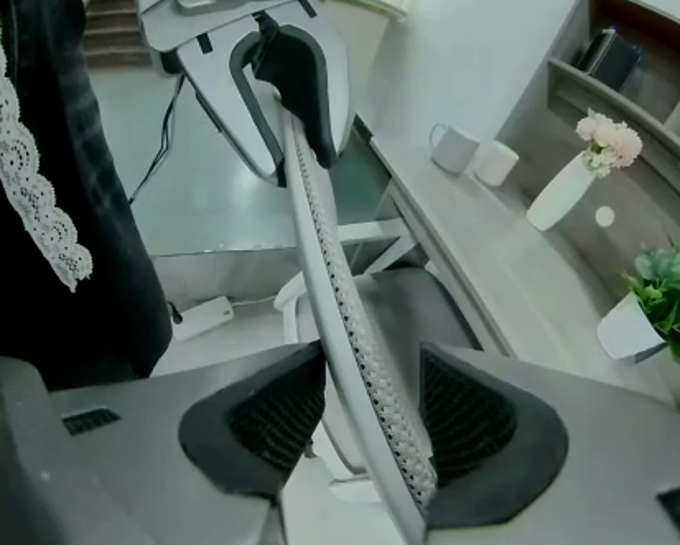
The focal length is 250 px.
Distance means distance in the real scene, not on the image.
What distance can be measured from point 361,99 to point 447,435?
1.262 metres

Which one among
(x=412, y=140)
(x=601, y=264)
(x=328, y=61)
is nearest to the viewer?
(x=328, y=61)

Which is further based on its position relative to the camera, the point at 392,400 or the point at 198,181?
the point at 198,181

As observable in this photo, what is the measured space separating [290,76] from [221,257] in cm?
70.1

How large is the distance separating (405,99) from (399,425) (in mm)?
1307

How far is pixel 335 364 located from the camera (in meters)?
0.107

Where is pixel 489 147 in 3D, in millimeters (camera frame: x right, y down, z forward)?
(352, -288, 470)

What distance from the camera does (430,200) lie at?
41.2 centimetres

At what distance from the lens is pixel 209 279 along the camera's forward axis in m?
0.825

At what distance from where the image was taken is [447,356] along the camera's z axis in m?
0.099

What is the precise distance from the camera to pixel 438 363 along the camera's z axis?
10.0 cm

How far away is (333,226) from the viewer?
130 millimetres

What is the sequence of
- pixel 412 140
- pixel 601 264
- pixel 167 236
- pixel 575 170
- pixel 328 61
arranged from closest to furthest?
pixel 328 61 < pixel 575 170 < pixel 601 264 < pixel 167 236 < pixel 412 140

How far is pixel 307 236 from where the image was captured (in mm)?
127

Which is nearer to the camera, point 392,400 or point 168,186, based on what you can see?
point 392,400

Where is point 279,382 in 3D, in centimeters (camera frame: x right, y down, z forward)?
(-2.0, 3.7, 8.1)

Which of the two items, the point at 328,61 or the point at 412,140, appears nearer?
the point at 328,61

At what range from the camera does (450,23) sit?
0.634 m

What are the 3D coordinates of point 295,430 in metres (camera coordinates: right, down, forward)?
(-0.018, 0.062, 0.092)

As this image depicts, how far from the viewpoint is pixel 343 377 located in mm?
105

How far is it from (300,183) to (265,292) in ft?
2.947

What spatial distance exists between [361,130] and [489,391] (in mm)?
1595

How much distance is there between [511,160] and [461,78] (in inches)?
20.48
